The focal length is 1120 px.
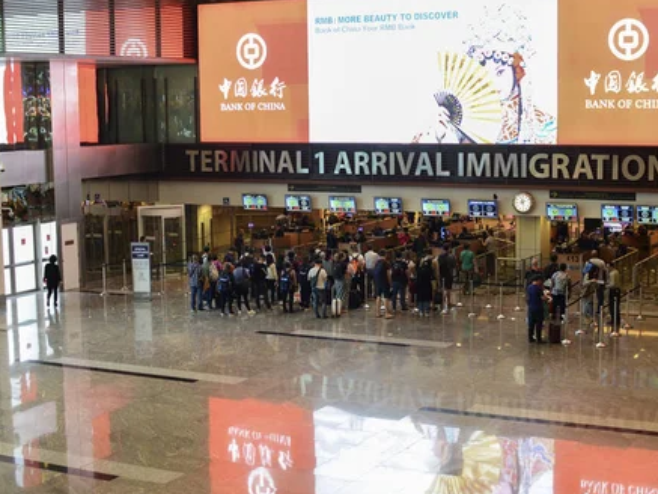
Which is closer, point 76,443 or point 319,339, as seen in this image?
point 76,443

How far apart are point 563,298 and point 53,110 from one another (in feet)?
45.4

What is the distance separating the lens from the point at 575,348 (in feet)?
63.2

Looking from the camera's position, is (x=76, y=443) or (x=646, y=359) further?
(x=646, y=359)

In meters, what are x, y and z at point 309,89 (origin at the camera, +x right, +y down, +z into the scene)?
(-0.50, -4.06, 28.87)

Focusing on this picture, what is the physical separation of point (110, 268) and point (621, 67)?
48.6ft

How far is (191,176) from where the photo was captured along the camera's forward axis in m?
31.2

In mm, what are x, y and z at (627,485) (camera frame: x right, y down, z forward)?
(3258, 2608, 12127)

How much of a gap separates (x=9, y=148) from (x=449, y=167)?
35.3 ft

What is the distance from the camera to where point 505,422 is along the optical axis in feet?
48.2

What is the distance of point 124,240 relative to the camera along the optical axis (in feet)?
106

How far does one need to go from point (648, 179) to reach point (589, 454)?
45.1 ft

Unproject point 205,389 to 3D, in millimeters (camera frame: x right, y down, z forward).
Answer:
(-1858, 2143, 16900)

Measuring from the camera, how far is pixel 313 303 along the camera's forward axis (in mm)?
23087

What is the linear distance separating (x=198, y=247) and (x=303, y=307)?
940cm

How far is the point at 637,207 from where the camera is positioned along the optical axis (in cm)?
2578

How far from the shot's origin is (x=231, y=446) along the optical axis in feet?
45.6

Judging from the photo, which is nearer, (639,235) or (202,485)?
(202,485)

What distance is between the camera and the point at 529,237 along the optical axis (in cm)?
2747

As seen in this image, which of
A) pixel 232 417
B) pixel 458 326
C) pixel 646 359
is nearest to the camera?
pixel 232 417

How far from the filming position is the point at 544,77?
26157mm

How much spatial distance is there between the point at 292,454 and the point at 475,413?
296cm

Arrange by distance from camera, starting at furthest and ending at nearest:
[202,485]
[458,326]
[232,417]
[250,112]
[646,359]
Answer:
[250,112]
[458,326]
[646,359]
[232,417]
[202,485]
